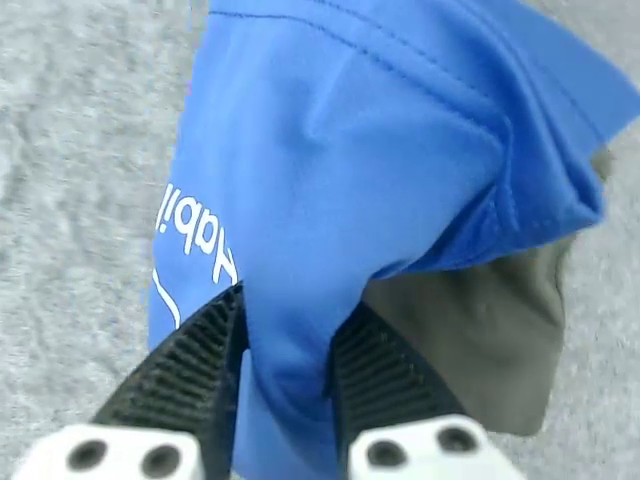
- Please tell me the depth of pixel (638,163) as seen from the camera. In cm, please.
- 29.0 centimetres
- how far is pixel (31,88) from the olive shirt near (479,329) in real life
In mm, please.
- 256 millimetres
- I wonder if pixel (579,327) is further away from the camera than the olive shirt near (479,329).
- yes
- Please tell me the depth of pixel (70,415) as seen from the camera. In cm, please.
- 25.4 centimetres
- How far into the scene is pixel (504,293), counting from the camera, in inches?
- 9.2 inches
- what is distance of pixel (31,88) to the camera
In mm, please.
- 225 millimetres
